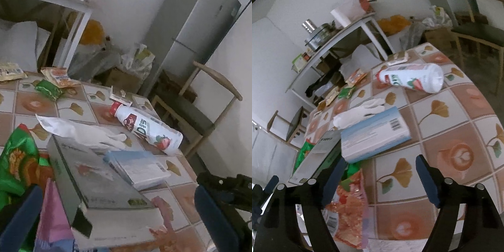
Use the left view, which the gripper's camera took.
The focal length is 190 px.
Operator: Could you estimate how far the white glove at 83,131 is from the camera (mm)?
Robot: About 365mm.
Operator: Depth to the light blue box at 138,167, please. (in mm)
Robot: About 309mm.
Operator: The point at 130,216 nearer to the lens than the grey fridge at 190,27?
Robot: Yes.
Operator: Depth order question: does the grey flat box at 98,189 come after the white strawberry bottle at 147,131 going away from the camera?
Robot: No.
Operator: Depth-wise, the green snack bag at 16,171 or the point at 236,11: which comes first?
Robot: The green snack bag at 16,171.
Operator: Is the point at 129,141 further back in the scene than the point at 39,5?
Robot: No.
